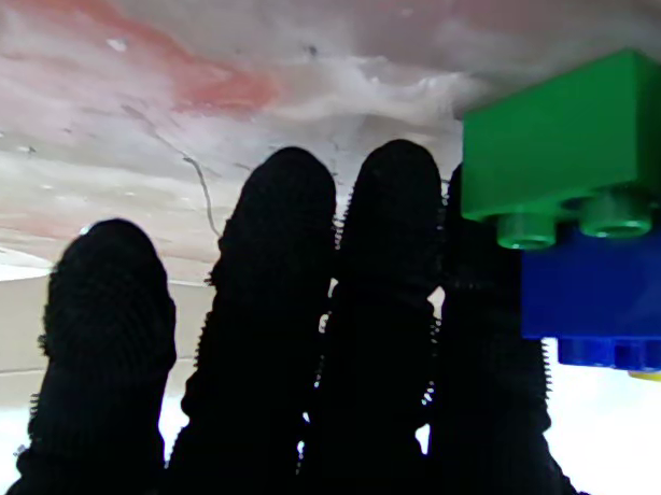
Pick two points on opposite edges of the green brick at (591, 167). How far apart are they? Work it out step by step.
Actual size ~ 2.4 cm
Edge pixels: (579, 68), (600, 236)
Apparent size = sqrt((600 - 579)**2 + (236 - 68)**2) = 169 px
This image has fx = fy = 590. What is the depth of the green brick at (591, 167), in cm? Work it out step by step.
Depth = focal length * actual size / apparent size = 590 * 2.4 / 169 = 8.4 cm
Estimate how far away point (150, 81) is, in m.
0.104
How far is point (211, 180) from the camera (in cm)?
16.0
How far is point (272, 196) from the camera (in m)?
0.101
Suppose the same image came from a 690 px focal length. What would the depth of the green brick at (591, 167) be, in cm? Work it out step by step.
Depth = focal length * actual size / apparent size = 690 * 2.4 / 169 = 9.8 cm
